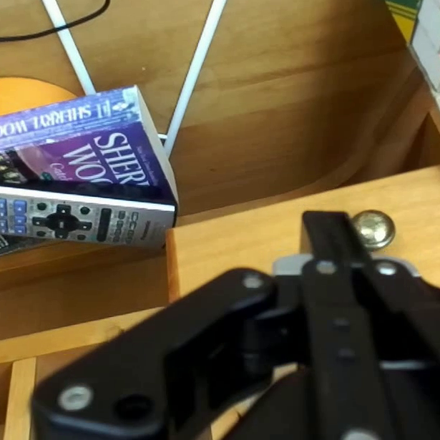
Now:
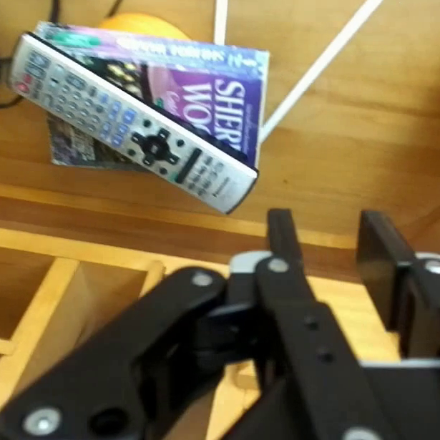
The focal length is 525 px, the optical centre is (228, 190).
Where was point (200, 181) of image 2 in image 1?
[122, 232]
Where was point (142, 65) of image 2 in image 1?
[9, 152]
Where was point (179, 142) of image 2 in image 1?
[84, 210]
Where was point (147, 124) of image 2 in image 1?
[42, 207]
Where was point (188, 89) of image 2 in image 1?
[68, 155]
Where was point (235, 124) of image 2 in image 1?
[132, 166]
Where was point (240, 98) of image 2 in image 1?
[125, 145]
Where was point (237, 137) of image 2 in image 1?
[140, 175]
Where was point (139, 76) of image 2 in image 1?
[11, 163]
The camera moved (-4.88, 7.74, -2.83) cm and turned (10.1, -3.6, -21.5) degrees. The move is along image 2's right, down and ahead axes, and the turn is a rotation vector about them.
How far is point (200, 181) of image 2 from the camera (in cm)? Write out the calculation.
Same point in image 1: (122, 232)
Lens distortion: small
Without the rotation = (122, 232) rotated by (-10.1, 3.6, 21.5) degrees = (128, 287)
Disparity in y = 287 - 181 = 106 px
Pixels from centre = 287 - 190 = 97 px
Depth = (focal length * move down - pixels from centre * move ahead) / disparity = (525 * 7.74 - 97 * (-2.83)) / 106 = (4063.5 - (-274.51)) / 106 = 4338.01 / 106 = 40.9 cm
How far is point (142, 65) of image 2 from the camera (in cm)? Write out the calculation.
Same point in image 1: (9, 152)
Lens distortion: small
Without the rotation = (9, 152) rotated by (-10.1, 3.6, 21.5) degrees = (59, 173)
Disparity in y = 173 - 65 = 108 px
Pixels from centre = 173 - 190 = -17 px
Depth = (focal length * move down - pixels from centre * move ahead) / disparity = (525 * 7.74 - (-17) * (-2.83)) / 108 = (4063.5 - 48.11) / 108 = 4015.39 / 108 = 37.2 cm
